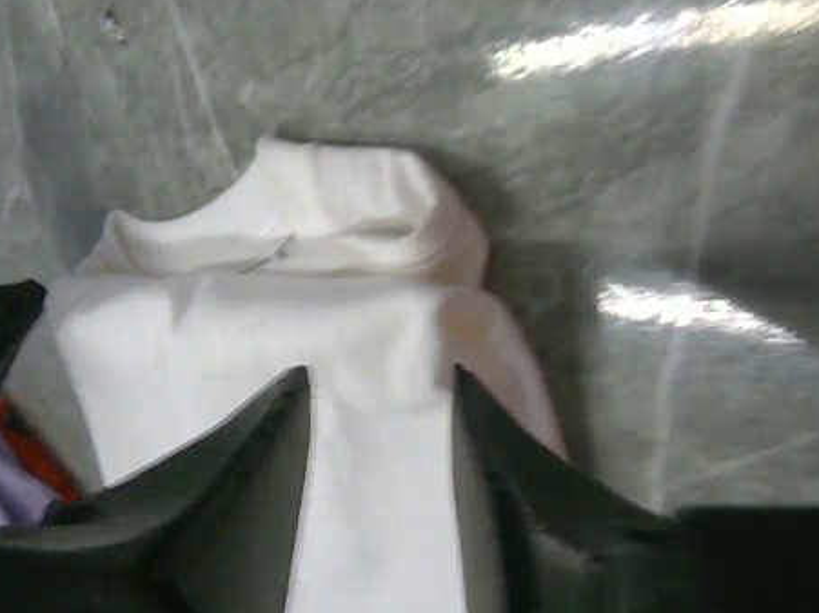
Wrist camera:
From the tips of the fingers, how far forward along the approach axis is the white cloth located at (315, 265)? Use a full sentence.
The remaining forward travel before the fingers are even with the white cloth located at (315, 265) is 2.9 inches.

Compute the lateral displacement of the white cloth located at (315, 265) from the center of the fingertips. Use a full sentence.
The left-right offset of the white cloth located at (315, 265) with respect to the end effector is 1.0 inches to the left.

